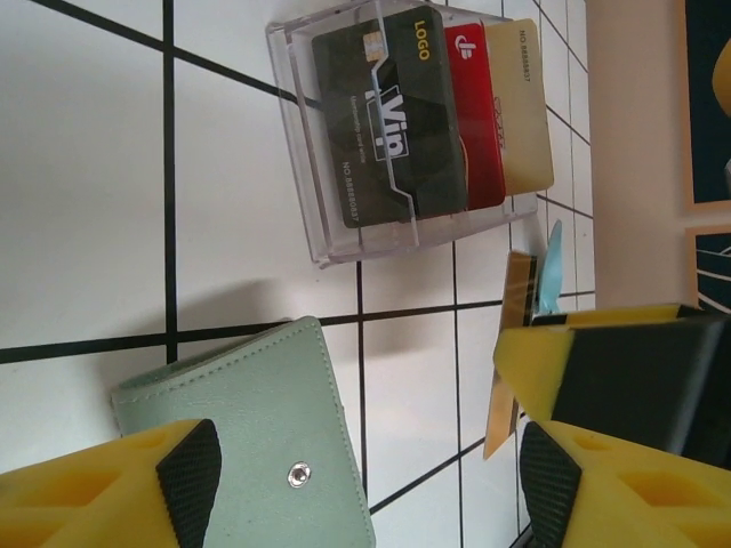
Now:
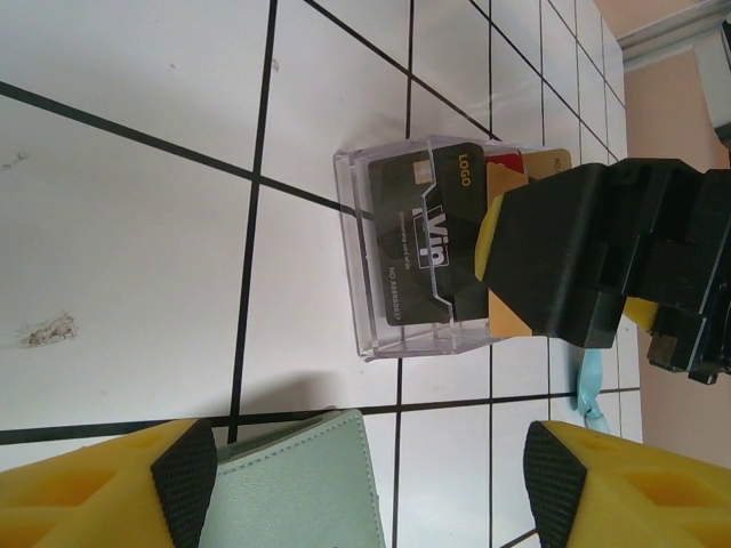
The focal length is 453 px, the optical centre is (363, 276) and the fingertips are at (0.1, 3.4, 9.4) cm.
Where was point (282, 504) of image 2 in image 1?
[235, 421]
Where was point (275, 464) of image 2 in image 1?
[222, 379]
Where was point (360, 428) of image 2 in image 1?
[318, 336]
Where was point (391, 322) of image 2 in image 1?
[348, 224]
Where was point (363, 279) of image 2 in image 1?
[312, 176]
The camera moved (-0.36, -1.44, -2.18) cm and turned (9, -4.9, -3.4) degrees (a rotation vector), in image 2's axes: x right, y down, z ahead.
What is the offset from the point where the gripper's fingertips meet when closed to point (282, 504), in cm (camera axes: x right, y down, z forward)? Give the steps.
Match in image 1: (235, 421)
Lens distortion: small
Without the rotation = (235, 421) rotated by (-9, 4.9, 3.4) degrees = (258, 493)
Parallax in x = 258 - 282 = -24 px
Pixels from centre = 258 - 363 = -105 px
Depth = (focal length * move right - pixels from centre * move ahead) / parallax = (453 * (-0.36) - (-105) * (-2.18)) / (-24) = (-163.08 - 228.9) / (-24) = -391.98 / (-24) = 16.3 cm
Right of the camera = (x - centre x) * depth / focal length = (282 - 363) * 16.3 / 453 = -2.9 cm
Down from the camera = (y - centre y) * depth / focal length = (504 - 276) * 16.3 / 453 = 8.2 cm
Offset = (right, down, depth) - fingertips = (-2.9, 8.2, 16.3) - (0.1, 3.4, 9.4) = (-3.0, 4.8, 6.9) cm
Is that point where the fingertips would close? no
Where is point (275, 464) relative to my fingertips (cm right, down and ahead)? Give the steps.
Match in image 1: (222, 379)
Lens distortion: small
Without the rotation = (222, 379) rotated by (-9, 4.9, 3.4) degrees = (250, 446)
Parallax in x = 250 - 275 = -25 px
Pixels from centre = 250 - 363 = -113 px
Depth = (focal length * move right - pixels from centre * move ahead) / parallax = (453 * (-0.36) - (-113) * (-2.18)) / (-25) = (-163.08 - 246.34) / (-25) = -409.42 / (-25) = 16.4 cm
Right of the camera = (x - centre x) * depth / focal length = (275 - 363) * 16.4 / 453 = -3.2 cm
Down from the camera = (y - centre y) * depth / focal length = (464 - 276) * 16.4 / 453 = 6.8 cm
Offset = (right, down, depth) - fingertips = (-3.2, 6.8, 16.4) - (0.1, 3.4, 9.4) = (-3.3, 3.4, 7.0) cm
Is that point where the fingertips would close? no
